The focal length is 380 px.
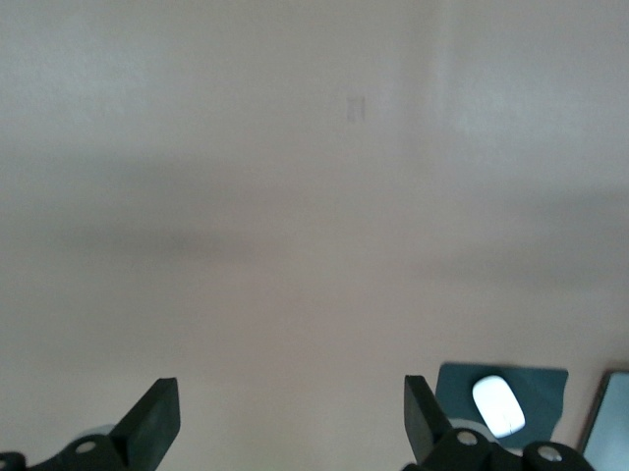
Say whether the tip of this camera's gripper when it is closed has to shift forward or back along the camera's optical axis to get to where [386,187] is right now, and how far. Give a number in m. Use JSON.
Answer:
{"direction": "forward", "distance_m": 0.341}

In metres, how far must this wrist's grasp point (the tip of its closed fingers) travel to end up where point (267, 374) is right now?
0.45

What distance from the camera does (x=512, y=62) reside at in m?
0.46

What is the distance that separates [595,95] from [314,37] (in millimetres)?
358

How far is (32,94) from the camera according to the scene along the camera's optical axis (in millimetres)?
467

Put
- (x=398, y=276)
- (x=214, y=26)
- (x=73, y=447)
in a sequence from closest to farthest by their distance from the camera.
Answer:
(x=73, y=447)
(x=214, y=26)
(x=398, y=276)

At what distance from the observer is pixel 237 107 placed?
1.557ft

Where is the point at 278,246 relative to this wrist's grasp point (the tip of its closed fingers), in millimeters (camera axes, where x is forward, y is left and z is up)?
(363, 43, 53)

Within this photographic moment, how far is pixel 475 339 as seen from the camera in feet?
1.87

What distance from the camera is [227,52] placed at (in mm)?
456

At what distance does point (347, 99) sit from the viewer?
473 millimetres

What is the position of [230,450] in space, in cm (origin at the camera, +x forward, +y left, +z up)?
(62.6, 14.4, -35.0)

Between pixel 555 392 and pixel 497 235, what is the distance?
0.29 meters

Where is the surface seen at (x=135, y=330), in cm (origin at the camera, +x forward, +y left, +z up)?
(56.0, 27.0, -13.4)

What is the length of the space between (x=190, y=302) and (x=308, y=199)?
0.23 m

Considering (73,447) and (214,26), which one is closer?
(73,447)

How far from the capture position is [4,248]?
52.2 cm

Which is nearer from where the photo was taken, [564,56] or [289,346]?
[564,56]

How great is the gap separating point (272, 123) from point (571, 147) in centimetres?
38.9

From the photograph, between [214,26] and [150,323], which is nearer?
[214,26]

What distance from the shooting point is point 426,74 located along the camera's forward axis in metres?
0.47

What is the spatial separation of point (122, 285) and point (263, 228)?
22.1 cm

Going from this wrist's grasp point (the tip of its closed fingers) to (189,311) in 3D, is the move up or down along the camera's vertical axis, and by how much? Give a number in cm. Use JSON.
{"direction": "down", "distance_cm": 4.2}

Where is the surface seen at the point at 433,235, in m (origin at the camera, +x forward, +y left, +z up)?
(0.524, -0.160, 0.005)

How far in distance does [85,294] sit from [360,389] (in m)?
0.43

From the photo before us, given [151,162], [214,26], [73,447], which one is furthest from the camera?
[151,162]

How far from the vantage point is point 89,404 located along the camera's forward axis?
597 mm
